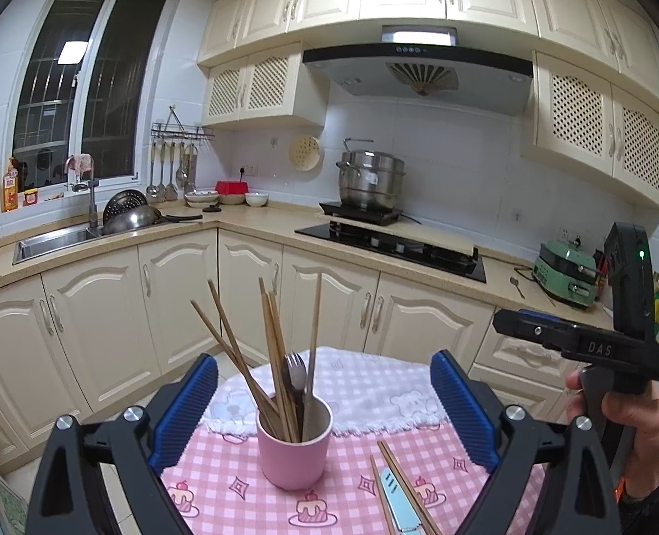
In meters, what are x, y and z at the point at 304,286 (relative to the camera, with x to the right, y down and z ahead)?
(-0.098, 0.073, 1.089)

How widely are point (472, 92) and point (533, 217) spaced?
650 mm

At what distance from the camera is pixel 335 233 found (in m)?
1.19

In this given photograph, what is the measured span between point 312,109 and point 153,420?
5.076 feet

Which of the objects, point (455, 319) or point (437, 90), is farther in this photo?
point (437, 90)

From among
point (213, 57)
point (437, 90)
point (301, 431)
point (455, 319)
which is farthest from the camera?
point (213, 57)

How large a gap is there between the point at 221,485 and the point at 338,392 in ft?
0.82

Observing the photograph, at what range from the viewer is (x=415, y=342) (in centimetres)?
91.3

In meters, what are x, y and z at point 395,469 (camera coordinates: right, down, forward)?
(0.089, 0.265, 0.288)

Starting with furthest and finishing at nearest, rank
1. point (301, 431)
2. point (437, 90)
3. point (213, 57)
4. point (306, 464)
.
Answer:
point (213, 57)
point (437, 90)
point (301, 431)
point (306, 464)

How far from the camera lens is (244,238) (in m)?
1.19

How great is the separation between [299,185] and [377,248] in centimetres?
85.2

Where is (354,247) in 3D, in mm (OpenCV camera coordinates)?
(93, -73, 1009)

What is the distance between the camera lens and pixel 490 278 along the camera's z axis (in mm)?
880

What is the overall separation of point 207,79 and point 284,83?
2.327ft

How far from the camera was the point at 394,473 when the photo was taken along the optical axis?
0.28 meters

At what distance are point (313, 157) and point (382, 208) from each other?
632 millimetres

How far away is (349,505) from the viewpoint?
239 millimetres

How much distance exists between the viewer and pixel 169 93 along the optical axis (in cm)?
123.0

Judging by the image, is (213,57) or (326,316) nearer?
(326,316)

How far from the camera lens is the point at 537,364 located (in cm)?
70.3

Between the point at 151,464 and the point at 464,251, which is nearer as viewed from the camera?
the point at 151,464

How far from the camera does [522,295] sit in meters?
0.75
